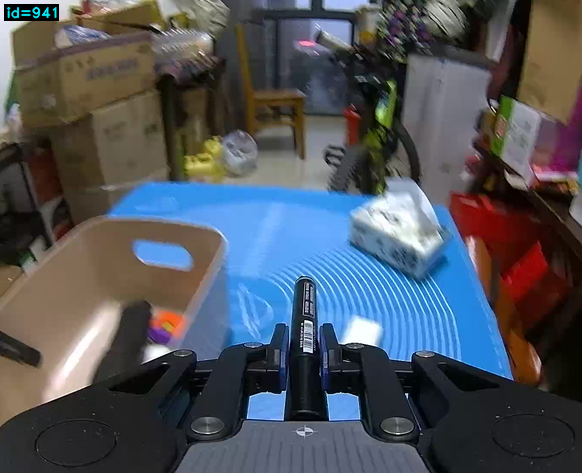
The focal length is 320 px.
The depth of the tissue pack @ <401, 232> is 43.3 centimeters.
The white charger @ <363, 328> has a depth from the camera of 32.9 centimeters.
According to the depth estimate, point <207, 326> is 25.9 centimeters from the camera.
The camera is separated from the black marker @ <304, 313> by 13.4 centimeters.
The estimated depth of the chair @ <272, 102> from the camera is 192.1 centimeters.
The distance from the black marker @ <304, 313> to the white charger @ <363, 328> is 21.7 centimeters.
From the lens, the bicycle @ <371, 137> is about 101.1 centimeters away.
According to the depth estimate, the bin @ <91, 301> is 34.8 centimeters from the camera.
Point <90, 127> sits 82.0 centimeters from the camera.
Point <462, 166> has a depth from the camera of 133.1 centimeters.
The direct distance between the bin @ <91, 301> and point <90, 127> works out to 73.3 centimeters.
